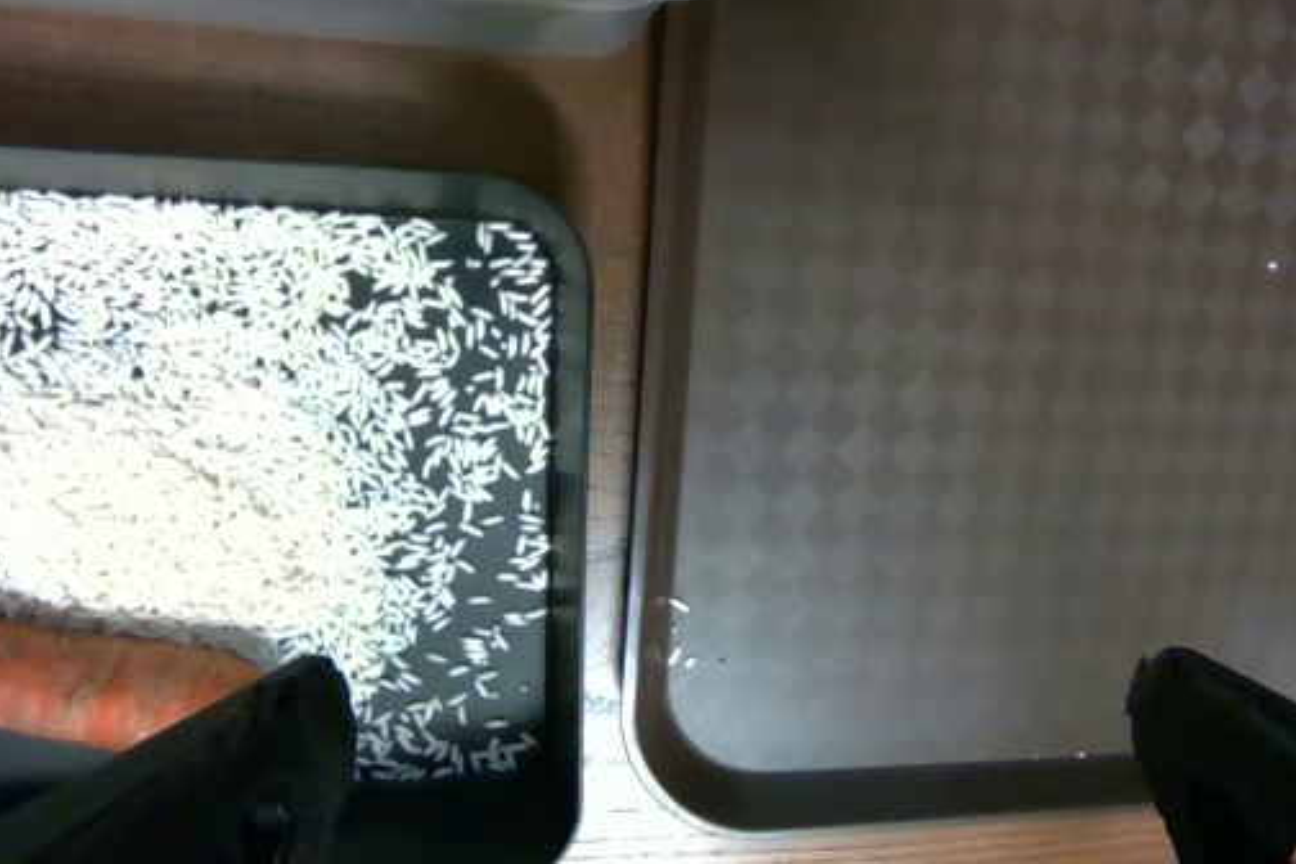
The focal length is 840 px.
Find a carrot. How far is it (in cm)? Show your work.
Position in the image: (63, 667)
Endpoints: (68, 741), (85, 632)
Span in the image = sqrt((85 - 68)**2 + (741 - 632)**2) = 110 px
Physical span ~ 2.6 cm
Distance = focal length * physical span / span in the image = 840 * 2.6 / 110 = 19.9 cm
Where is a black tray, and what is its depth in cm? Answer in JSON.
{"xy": [561, 531], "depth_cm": 24.6}
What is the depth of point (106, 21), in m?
0.20
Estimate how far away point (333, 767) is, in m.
0.09
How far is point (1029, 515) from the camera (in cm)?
27.8
